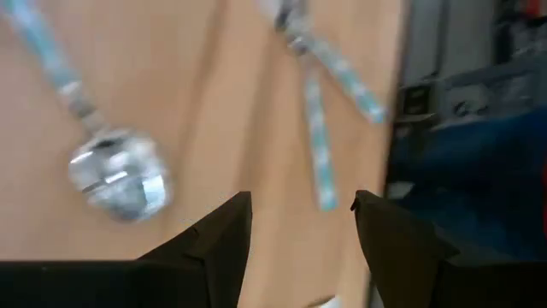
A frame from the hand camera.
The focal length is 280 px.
Prompt: How far does the TCP still need to travel forward to reach the level of the spoon handle at [26, 16] (millimeters)? Leave out the unit.
Response: 56

Prompt: Give the two-axis move, ignoring depth, that centers the gripper on the spoon handle at [26, 16]. Use millimeters. Leave out the unit. Count left and up as positive.
Response: 135, 74

